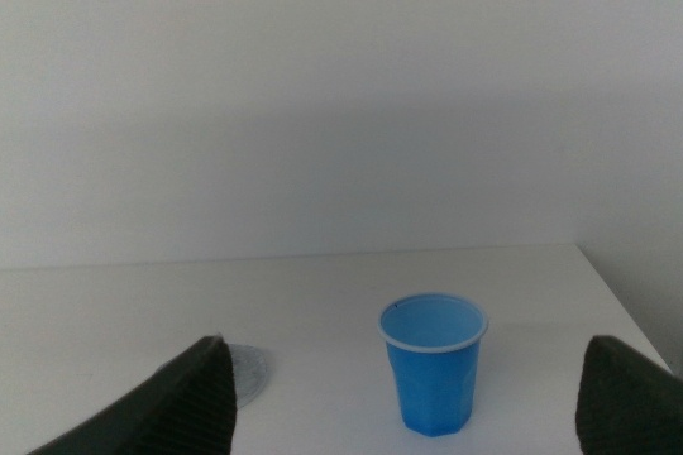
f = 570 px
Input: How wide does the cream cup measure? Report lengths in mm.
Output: This image doesn't seem to have a cream cup in it.
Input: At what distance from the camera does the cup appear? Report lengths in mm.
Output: That's 358 millimetres.
